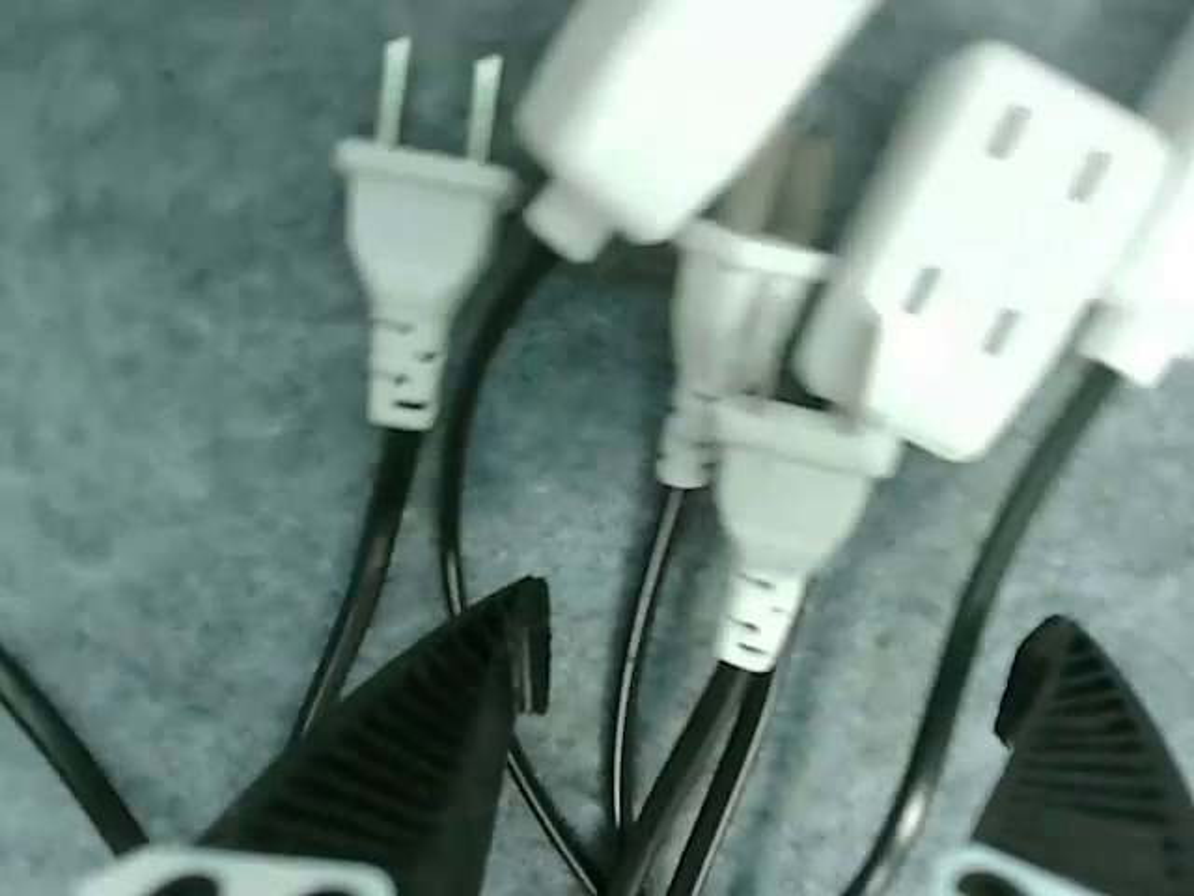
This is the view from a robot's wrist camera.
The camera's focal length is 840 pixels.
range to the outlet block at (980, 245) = 10.6cm
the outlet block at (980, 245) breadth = 3.1cm
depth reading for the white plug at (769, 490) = 11.4cm
